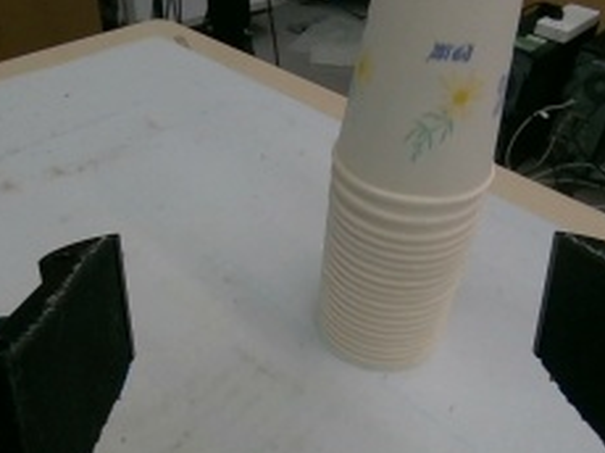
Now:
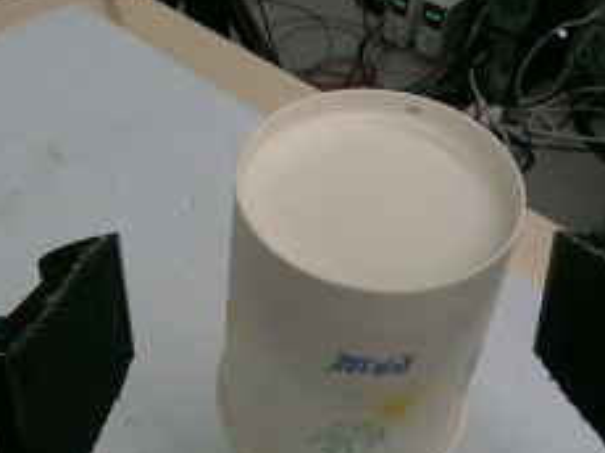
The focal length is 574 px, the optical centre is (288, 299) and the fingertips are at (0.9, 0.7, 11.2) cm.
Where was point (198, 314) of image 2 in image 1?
[274, 221]
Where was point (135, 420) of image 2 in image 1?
[231, 278]
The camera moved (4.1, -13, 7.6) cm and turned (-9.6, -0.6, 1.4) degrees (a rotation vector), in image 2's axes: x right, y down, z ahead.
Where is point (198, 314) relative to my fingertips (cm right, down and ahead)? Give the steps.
In image 1: (274, 221)
Lens distortion: small
Without the rotation = (274, 221) rotated by (9.6, 0.6, -1.4) degrees = (276, 120)
Disparity in y = 120 - 314 = -194 px
Pixels from centre = 120 - 299 = -179 px
Depth = (focal length · move down - pixels from centre · move ahead) / disparity = (574 · (-13) - (-179) · 7.6) / (-194) = (-7462 - (-1360.4)) / (-194) = -6101.6 / (-194) = 31.5 cm
Right of the camera = (x - centre x) · depth / focal length = (198 - 288) · 31.5 / 574 = -4.9 cm
Down from the camera = (y - centre y) · depth / focal length = (314 - 299) · 31.5 / 574 = 0.8 cm
Offset = (right, down, depth) - fingertips = (-4.9, 0.8, 31.5) - (0.9, 0.7, 11.2) = (-5.8, 0.1, 20.3) cm
Would the fingertips close on that exact spot? no
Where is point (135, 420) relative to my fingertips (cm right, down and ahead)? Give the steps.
In image 1: (231, 278)
Lens distortion: small
Without the rotation = (231, 278) rotated by (9.6, 0.6, -1.4) degrees = (234, 182)
Disparity in y = 182 - 420 = -238 px
Pixels from centre = 182 - 299 = -117 px
Depth = (focal length · move down - pixels from centre · move ahead) / disparity = (574 · (-13) - (-117) · 7.6) / (-238) = (-7462 - (-889.2)) / (-238) = -6572.8 / (-238) = 27.6 cm
Right of the camera = (x - centre x) · depth / focal length = (135 - 288) · 27.6 / 574 = -7.4 cm
Down from the camera = (y - centre y) · depth / focal length = (420 - 299) · 27.6 / 574 = 5.8 cm
Offset = (right, down, depth) - fingertips = (-7.4, 5.8, 27.6) - (0.9, 0.7, 11.2) = (-8.3, 5.1, 16.4) cm
Would the fingertips close on that exact spot? no
